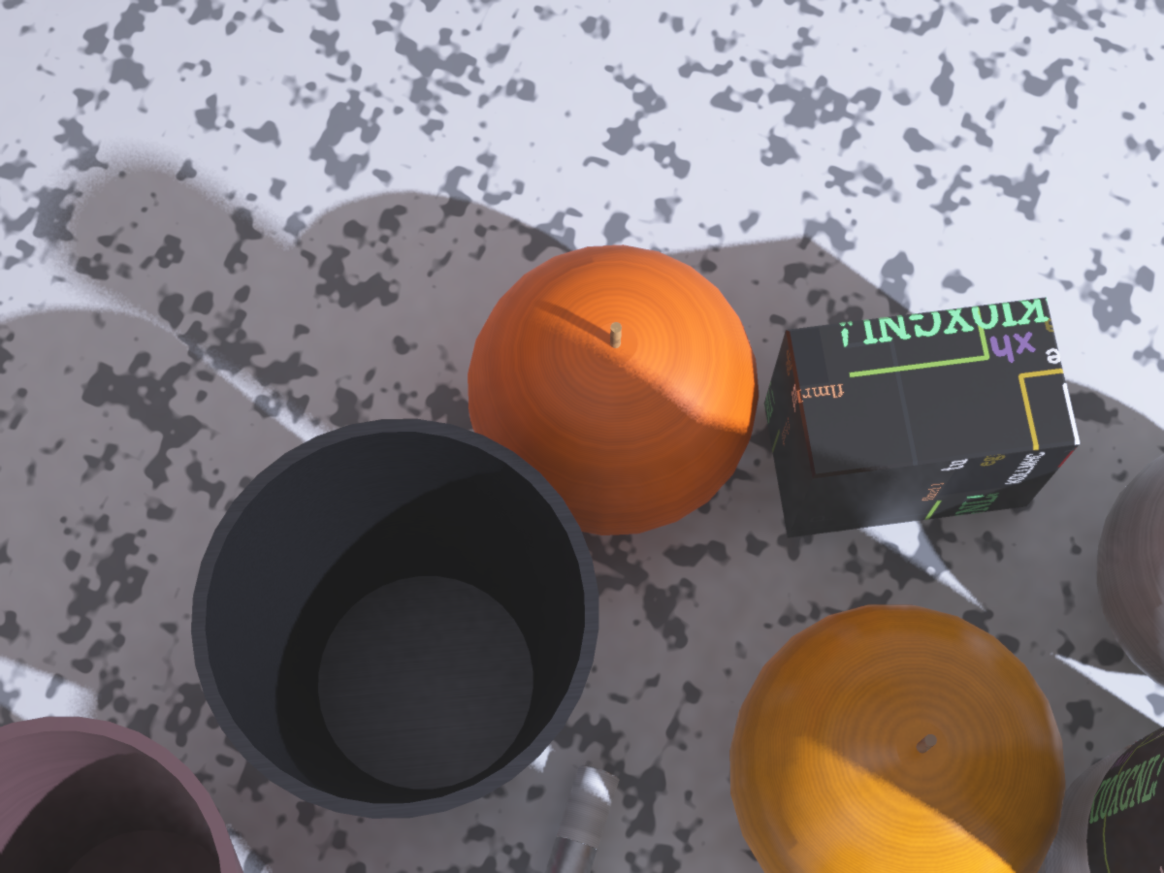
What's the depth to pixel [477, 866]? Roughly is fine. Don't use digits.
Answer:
forty-five centimetres
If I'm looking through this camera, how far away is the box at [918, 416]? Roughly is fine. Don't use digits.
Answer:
forty-three centimetres
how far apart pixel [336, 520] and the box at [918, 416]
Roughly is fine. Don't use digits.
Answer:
fourteen centimetres
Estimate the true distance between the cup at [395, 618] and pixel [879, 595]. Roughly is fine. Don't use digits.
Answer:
twelve centimetres
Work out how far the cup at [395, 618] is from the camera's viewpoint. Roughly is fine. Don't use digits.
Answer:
forty-seven centimetres
